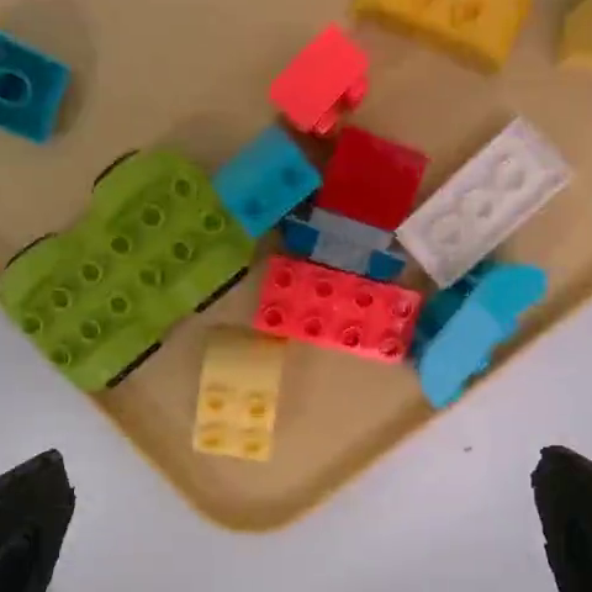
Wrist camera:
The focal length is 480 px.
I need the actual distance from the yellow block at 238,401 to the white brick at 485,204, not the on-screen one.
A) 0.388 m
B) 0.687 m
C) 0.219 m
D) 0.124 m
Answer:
D
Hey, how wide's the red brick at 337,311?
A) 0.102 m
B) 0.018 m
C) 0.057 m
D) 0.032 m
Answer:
D
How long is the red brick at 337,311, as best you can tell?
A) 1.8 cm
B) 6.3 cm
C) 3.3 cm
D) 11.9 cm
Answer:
B
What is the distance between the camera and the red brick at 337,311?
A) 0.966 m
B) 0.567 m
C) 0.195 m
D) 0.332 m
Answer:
C
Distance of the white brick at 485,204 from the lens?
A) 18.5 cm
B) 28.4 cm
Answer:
A
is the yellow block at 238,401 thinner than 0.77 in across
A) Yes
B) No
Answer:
B
